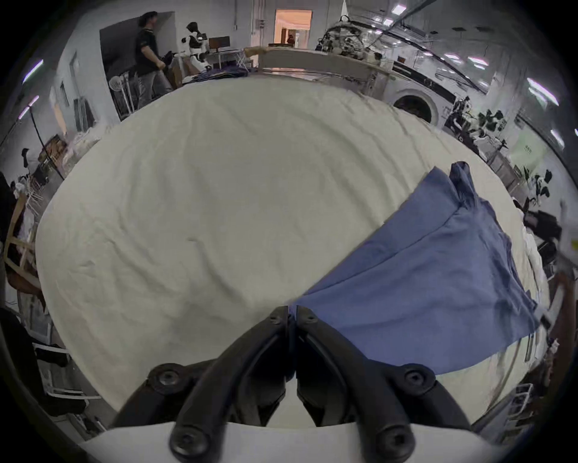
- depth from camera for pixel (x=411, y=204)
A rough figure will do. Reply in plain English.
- I'd estimate 217 millimeters.
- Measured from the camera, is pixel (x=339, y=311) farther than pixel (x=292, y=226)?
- Nope
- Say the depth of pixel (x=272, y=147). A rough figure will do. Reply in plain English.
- Close to 240 millimeters.
